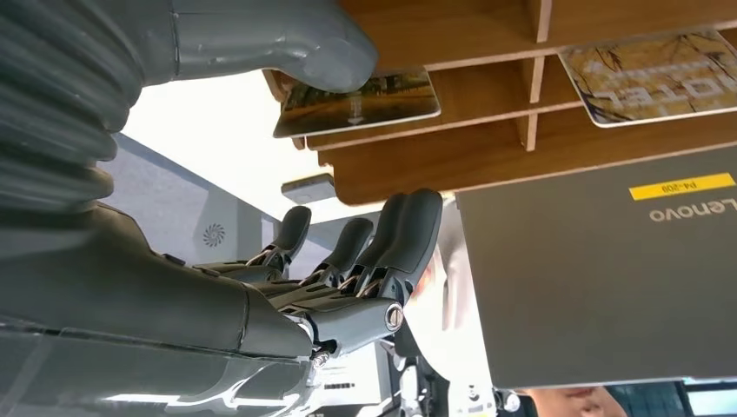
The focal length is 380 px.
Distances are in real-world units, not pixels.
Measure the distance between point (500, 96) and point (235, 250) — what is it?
1.35 m

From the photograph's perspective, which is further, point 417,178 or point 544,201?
point 544,201

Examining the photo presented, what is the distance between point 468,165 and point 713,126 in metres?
0.10

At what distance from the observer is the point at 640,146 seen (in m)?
0.17

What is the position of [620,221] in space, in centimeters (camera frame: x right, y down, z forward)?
(20.7, 0.7, 30.3)

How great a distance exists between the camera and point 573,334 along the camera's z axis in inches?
10.77

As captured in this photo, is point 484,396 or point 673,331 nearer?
point 673,331

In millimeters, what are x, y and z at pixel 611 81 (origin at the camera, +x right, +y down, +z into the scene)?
(83, -45, 126)

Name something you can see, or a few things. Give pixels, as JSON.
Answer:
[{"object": "room key", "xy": [365, 97]}]

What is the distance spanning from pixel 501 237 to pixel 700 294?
14.0cm

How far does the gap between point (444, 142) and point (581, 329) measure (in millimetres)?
191

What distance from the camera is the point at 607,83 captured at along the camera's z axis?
12.6 cm

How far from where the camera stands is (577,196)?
0.32 metres

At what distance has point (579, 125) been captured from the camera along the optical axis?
0.575 ft

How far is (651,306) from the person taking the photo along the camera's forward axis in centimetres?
26.9

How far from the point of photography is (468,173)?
0.18 metres

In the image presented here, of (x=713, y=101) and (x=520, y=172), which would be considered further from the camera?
(x=520, y=172)

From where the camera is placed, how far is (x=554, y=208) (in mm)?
322
